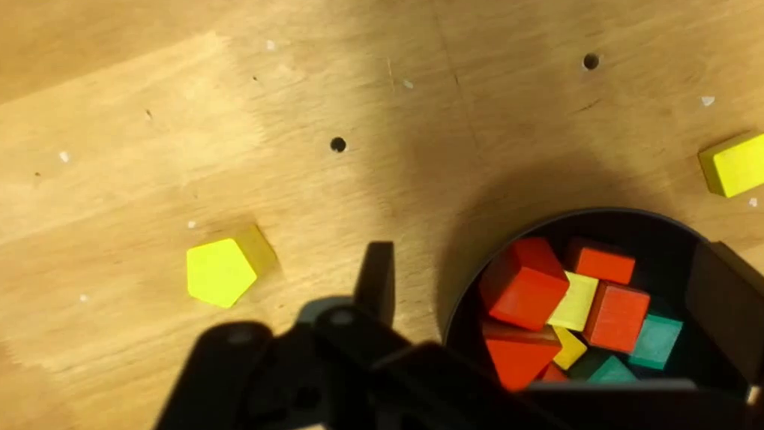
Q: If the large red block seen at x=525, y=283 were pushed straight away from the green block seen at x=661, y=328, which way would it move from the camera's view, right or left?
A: Left.
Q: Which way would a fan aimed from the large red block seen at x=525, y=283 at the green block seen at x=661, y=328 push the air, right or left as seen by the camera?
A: Right.
